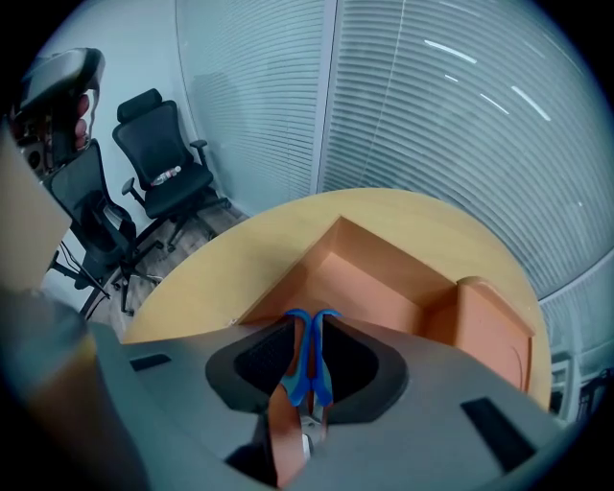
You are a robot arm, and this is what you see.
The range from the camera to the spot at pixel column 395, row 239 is 19.2 centimetres.
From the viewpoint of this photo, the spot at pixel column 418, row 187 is 36.0 centimetres away.
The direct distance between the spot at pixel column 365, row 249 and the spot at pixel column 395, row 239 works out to 9.4 centimetres.
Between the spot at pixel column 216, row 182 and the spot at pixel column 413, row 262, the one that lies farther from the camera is the spot at pixel column 216, row 182.
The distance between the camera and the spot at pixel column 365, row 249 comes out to 13.4 centimetres.
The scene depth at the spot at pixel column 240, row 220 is 116.9 centimetres.
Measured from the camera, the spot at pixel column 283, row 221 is 19.8 centimetres away.
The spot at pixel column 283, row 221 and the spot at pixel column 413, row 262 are 16.1 centimetres apart.
